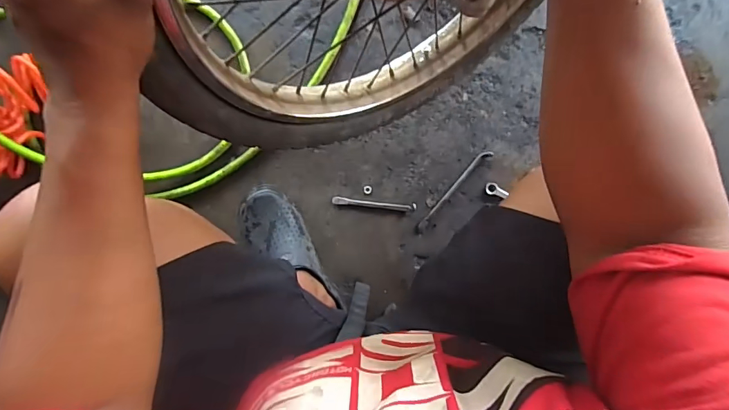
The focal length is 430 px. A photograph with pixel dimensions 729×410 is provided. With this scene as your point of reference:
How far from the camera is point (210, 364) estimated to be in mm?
375

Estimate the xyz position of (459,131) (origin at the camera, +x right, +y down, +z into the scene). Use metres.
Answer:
(0.163, -0.125, 0.722)

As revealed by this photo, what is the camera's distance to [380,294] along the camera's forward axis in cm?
73.8

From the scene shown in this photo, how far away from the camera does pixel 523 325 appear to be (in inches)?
14.46

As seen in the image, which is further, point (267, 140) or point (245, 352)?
point (267, 140)

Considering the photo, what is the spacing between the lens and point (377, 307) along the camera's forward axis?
740 millimetres

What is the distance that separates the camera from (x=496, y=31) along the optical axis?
55.3cm

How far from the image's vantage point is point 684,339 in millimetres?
212

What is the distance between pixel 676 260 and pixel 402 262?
52.2 cm

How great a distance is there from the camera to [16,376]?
10.04 inches

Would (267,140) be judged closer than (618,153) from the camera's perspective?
No

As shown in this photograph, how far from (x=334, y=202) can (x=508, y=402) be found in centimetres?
50.3

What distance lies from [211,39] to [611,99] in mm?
620

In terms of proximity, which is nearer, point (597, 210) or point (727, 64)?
point (597, 210)

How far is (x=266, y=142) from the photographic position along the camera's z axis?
1.552ft

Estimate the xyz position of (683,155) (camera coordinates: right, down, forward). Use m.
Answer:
(0.185, -0.029, 0.243)

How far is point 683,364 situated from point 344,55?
2.099 feet

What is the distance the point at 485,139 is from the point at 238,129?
444mm

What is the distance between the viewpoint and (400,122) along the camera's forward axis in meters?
0.723

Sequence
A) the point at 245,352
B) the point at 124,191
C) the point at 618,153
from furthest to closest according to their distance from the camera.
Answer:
1. the point at 245,352
2. the point at 124,191
3. the point at 618,153

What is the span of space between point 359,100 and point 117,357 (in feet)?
1.257

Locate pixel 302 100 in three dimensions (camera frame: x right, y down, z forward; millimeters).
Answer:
(-71, -121, 495)

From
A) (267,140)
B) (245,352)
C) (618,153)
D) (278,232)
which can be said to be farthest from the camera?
(278,232)
